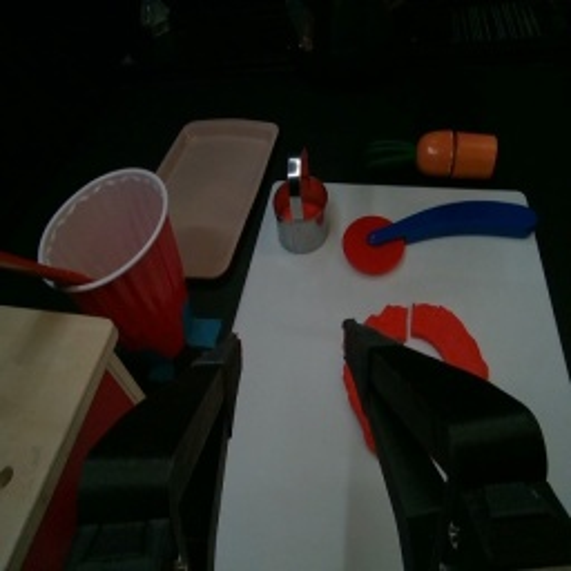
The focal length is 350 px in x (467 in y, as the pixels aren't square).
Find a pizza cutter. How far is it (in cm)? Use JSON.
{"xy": [371, 244], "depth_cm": 34.6}
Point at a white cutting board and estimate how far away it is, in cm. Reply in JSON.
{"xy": [304, 491], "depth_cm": 25.0}
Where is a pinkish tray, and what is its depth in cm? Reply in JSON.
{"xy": [213, 172], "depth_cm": 45.7}
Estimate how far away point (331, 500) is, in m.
0.245
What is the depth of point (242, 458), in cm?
26.8
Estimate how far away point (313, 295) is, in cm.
33.3
